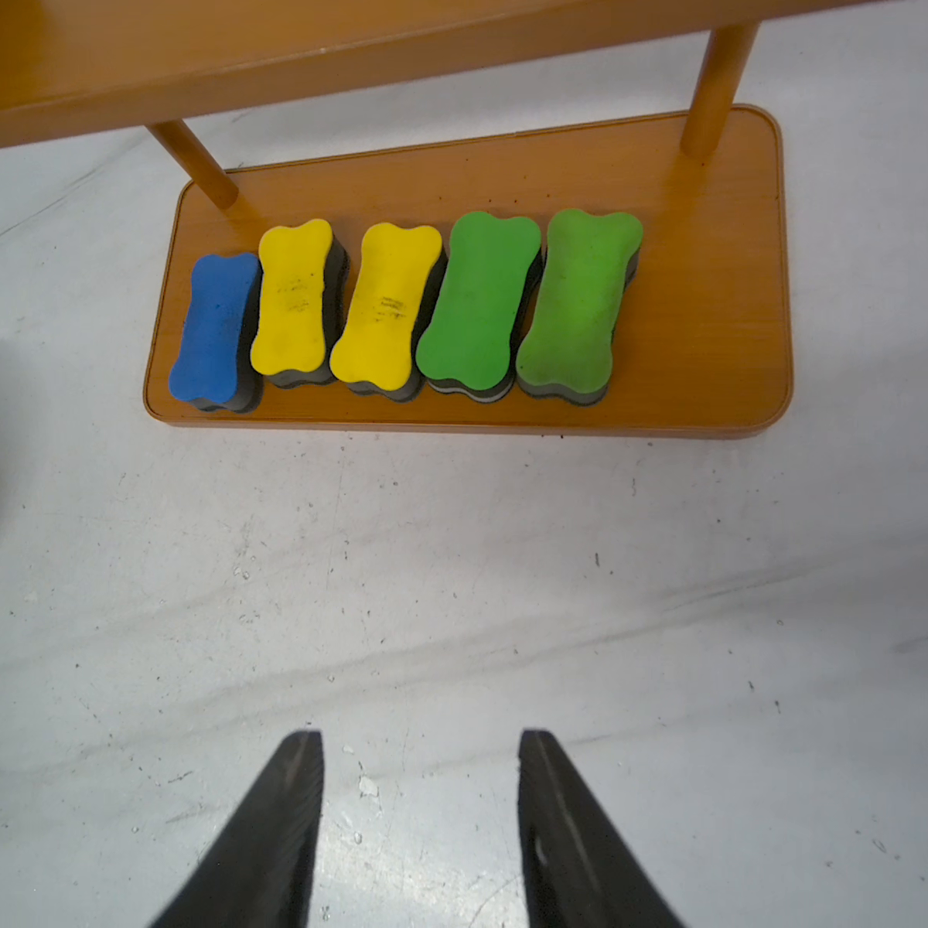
What's the lateral misalignment of the blue eraser at x=213, y=378 relative to the jaws?
About 9.8 cm left, I think.

what depth is the blue eraser at x=213, y=378 at
The blue eraser at x=213, y=378 sits about 24.3 cm away.

Give the up/down error between the gripper's forward axis and the blue eraser at x=213, y=378, measured in the wrist camera view.
Move 1.3 cm up.

Sideways adjustment for the green eraser at x=564, y=362?
About 5.5 cm right, I think.

